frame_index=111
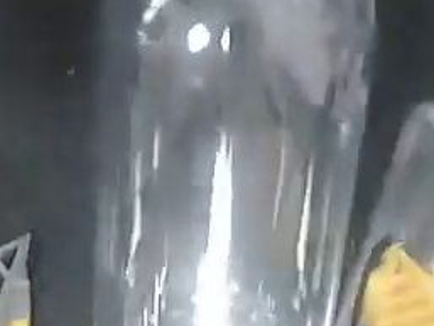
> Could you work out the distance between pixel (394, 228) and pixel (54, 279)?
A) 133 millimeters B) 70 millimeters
B
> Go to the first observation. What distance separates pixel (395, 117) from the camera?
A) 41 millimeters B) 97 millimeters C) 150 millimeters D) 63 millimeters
C
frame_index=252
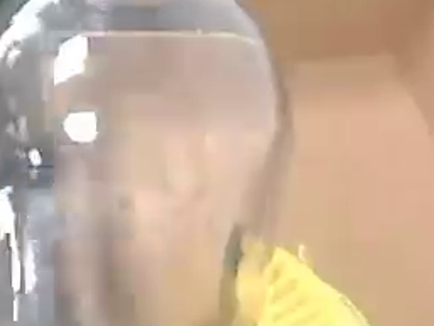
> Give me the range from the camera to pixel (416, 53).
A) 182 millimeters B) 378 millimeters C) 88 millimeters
B
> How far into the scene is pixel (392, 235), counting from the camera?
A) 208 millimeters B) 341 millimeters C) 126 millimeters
B
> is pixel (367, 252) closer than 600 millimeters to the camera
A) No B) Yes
B
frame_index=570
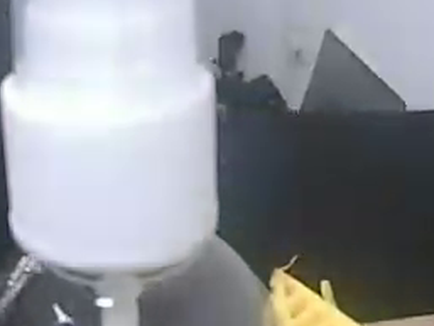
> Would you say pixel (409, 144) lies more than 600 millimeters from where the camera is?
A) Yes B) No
B
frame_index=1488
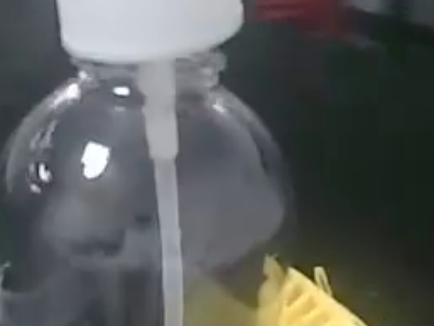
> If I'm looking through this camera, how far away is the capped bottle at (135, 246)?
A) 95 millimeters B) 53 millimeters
A
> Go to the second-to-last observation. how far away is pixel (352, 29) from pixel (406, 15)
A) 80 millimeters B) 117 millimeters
B
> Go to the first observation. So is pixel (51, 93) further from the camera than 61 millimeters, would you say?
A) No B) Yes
B
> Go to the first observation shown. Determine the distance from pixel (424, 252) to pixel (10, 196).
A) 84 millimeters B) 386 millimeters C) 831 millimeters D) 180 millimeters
A
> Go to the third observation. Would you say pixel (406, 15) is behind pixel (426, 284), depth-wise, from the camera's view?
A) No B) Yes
B
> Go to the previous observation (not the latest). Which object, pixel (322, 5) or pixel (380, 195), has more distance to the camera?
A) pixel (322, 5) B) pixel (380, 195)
A
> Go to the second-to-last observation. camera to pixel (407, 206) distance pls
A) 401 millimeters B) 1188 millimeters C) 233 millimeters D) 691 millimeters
A
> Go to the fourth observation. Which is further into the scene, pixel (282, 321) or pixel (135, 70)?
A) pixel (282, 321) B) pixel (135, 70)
A
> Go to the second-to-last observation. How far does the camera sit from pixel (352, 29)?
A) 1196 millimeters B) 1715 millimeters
A
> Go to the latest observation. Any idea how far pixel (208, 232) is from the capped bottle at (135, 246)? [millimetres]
9 millimeters
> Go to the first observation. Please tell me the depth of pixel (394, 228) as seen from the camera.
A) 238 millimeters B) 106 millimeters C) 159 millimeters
C
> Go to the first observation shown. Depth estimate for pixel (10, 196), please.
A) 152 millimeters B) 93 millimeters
A
